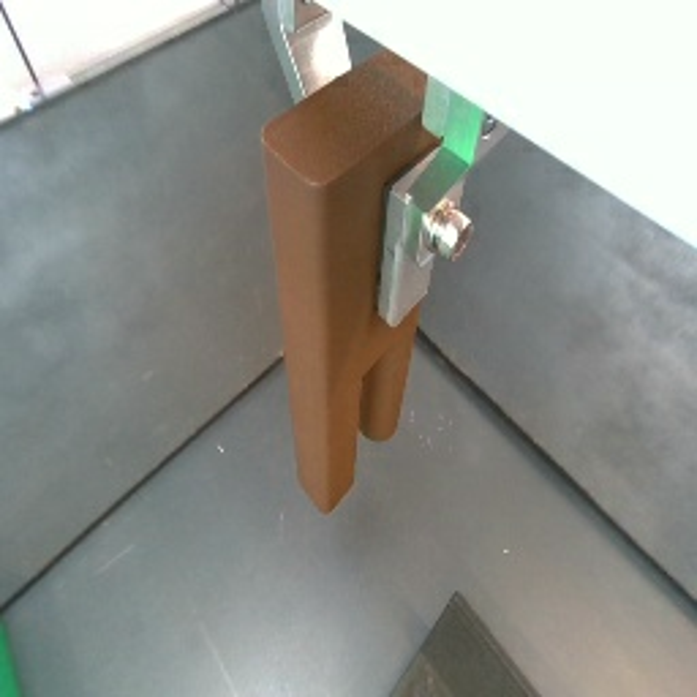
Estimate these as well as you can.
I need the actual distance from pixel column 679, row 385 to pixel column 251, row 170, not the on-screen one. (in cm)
About 34.1 cm, straight-line.
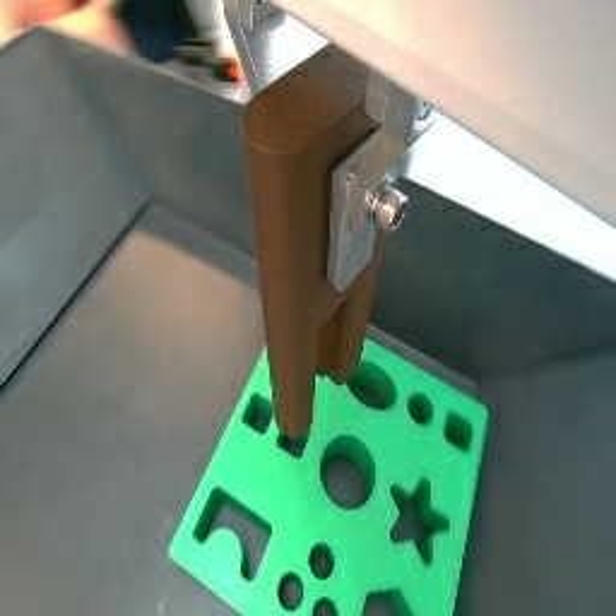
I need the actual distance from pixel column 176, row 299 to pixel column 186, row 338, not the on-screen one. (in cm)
About 4.7 cm, straight-line.
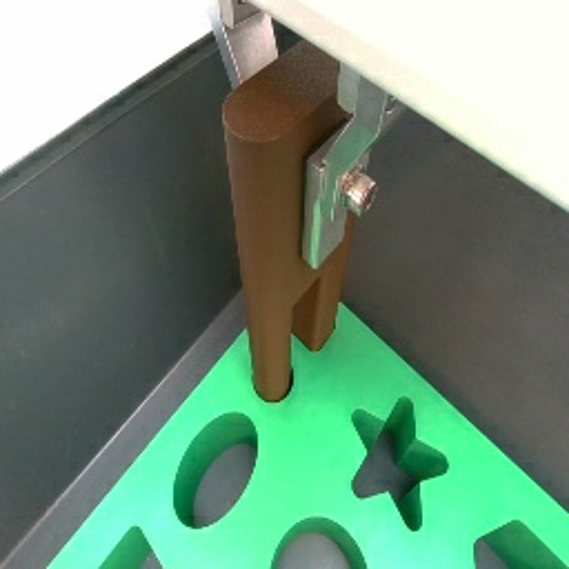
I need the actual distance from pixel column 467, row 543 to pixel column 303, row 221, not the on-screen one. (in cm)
About 15.6 cm, straight-line.
